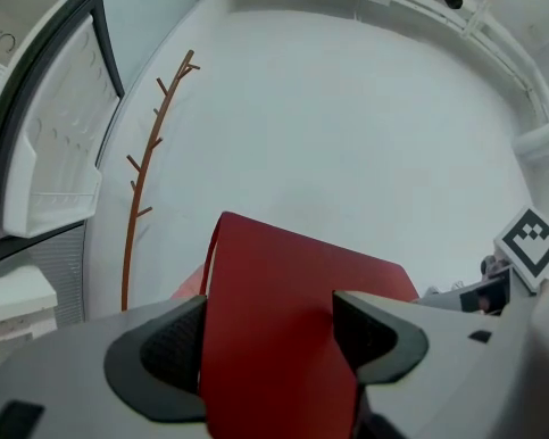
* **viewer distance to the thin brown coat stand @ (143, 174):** 25.1 in
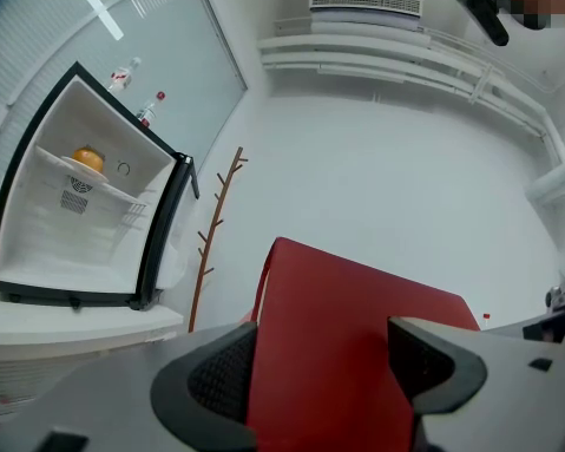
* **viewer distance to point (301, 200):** 49.0 in
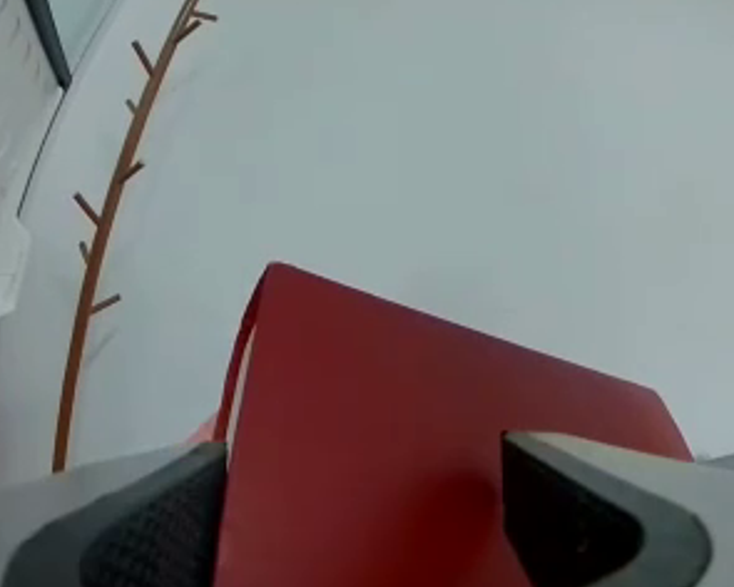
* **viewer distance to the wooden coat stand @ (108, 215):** 29.4 in
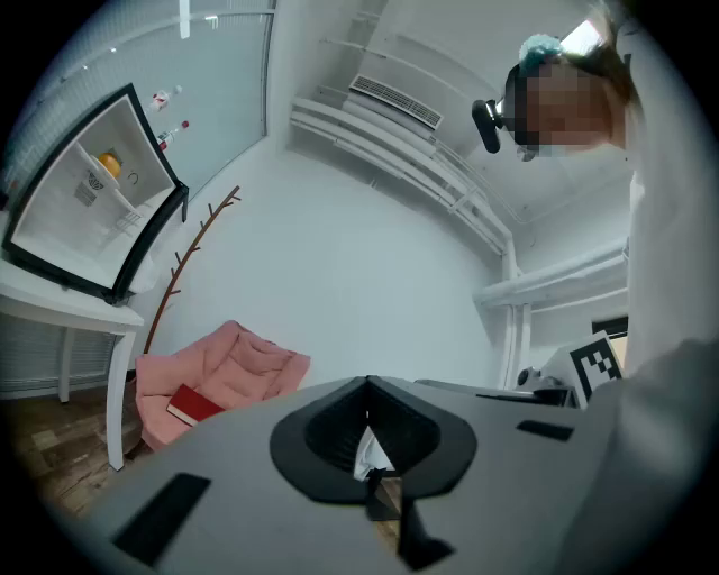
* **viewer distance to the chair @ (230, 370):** 30.5 in
